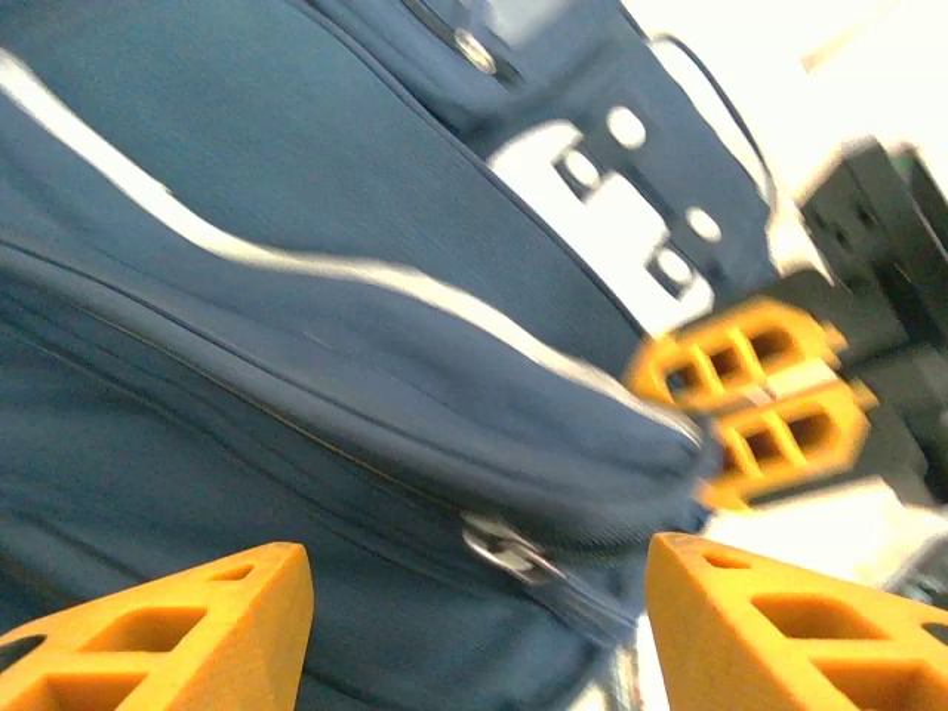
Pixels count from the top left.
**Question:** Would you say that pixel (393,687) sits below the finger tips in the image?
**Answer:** Yes.

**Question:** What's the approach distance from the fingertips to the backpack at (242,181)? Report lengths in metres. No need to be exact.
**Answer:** The backpack at (242,181) is 0.11m ahead.

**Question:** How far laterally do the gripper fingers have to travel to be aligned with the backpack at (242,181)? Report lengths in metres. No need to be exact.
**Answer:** Something like 0.07m left.

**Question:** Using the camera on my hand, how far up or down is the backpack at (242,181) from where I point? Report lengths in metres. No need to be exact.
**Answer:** Roughly 0.04m up.

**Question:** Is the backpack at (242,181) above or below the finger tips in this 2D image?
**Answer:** In the 2D image, the backpack at (242,181) is above the finger tips.

